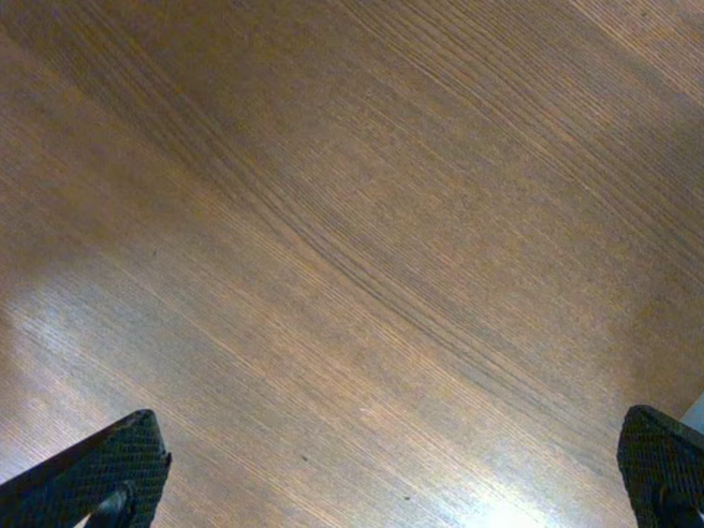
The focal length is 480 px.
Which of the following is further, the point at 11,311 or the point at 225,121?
the point at 11,311

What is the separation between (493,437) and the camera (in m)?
0.374

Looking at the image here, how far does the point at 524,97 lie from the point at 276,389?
0.301 meters

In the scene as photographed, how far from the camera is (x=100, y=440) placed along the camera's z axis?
8.1 centimetres

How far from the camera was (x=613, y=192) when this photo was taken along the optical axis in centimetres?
34.6

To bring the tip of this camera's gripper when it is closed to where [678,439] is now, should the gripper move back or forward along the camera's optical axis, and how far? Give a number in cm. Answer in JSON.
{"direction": "back", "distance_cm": 2.2}

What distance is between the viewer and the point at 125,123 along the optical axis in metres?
0.393

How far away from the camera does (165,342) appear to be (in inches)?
15.90

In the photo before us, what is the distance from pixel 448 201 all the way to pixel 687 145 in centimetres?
18.6

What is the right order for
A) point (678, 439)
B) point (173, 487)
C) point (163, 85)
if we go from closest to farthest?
point (678, 439), point (163, 85), point (173, 487)

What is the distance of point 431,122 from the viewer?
14.18 inches

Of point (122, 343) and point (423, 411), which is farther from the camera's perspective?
point (122, 343)

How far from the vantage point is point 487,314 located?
1.201ft

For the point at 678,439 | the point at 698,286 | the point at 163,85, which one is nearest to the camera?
the point at 678,439

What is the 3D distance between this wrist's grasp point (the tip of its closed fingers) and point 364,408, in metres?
0.303

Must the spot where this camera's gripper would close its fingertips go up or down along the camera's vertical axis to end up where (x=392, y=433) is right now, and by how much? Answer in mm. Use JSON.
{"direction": "down", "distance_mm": 104}

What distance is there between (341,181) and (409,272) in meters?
0.089

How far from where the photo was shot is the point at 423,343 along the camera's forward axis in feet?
1.230

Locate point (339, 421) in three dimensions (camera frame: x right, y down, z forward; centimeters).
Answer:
(-0.9, 12.8, 39.0)

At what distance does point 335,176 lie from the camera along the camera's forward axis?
1.225 ft

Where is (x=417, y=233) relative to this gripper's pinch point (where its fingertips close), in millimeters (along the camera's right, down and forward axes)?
(43, -57, 274)

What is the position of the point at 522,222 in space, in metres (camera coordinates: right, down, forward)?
(0.132, -0.032, 0.357)

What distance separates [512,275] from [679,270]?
0.423 feet

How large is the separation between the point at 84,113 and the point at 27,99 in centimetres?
4.8

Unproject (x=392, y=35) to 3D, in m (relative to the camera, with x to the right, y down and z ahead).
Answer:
(0.031, -0.173, 0.359)

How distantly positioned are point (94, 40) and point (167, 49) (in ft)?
0.195

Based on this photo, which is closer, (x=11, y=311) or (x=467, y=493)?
(x=467, y=493)
